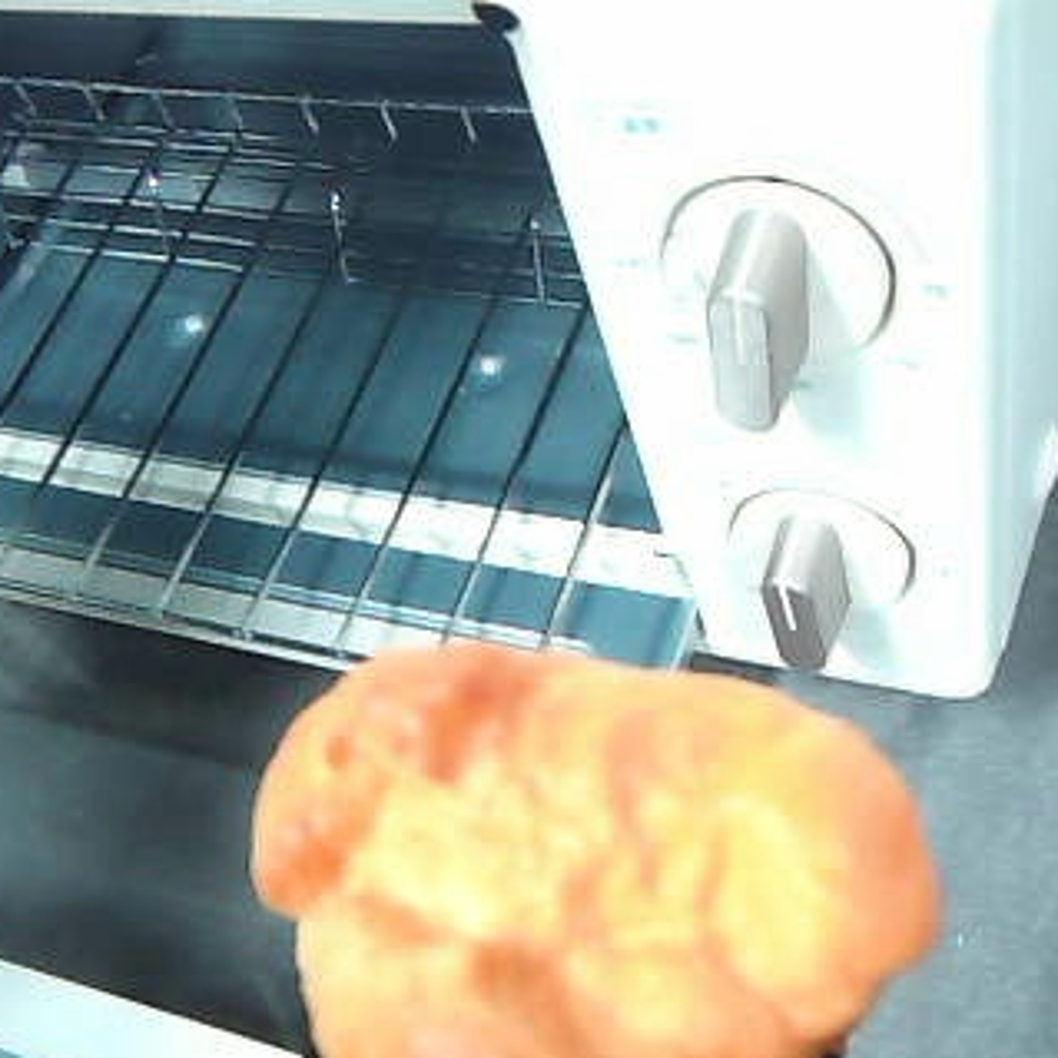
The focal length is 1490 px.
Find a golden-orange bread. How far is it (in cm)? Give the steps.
Pixel: (595, 893)
Edges: (255, 829), (821, 1056)
Size in pixels = √((821 − 255)² + (1056 − 829)²) = 610 px
Physical size ≈ 4.2 cm
Distance from the camera = focal length × physical size / size in pixels = 1490 × 4.2 / 610 = 10.3 cm
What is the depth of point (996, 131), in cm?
19.9
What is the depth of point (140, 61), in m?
0.443
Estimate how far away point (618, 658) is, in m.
0.347
